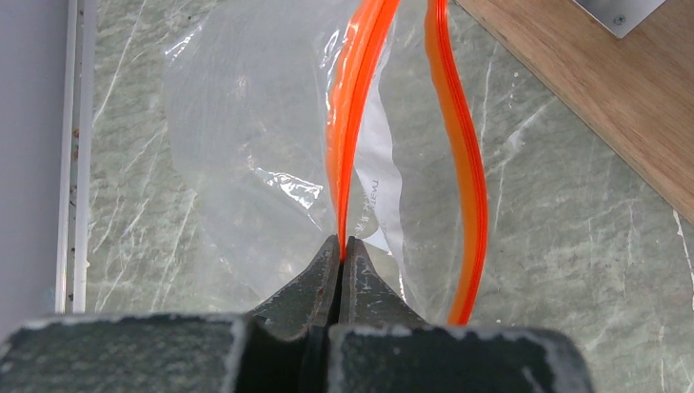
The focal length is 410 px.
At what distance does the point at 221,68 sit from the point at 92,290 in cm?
23.3

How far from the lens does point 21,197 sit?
396 mm

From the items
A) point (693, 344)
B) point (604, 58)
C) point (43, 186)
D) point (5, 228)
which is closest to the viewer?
point (693, 344)

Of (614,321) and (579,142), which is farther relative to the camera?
(579,142)

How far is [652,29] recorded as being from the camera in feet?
1.078

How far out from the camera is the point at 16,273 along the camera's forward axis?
0.380m

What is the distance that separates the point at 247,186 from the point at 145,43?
0.629 feet

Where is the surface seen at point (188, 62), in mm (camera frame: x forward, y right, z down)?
(405, -153, -131)

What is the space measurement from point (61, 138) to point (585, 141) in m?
0.509

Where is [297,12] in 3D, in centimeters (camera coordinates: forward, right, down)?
(39.3, -4.7, -17.5)

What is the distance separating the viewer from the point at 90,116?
416 millimetres

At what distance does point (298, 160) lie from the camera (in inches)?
14.25

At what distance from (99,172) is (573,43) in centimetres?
44.4

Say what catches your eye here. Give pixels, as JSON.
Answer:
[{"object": "clear zip-top bag", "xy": [239, 128]}]

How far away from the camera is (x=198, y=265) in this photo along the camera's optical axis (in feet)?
1.193

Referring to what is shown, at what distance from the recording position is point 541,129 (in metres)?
0.339

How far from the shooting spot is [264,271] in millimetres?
351

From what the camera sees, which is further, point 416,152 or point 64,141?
point 64,141
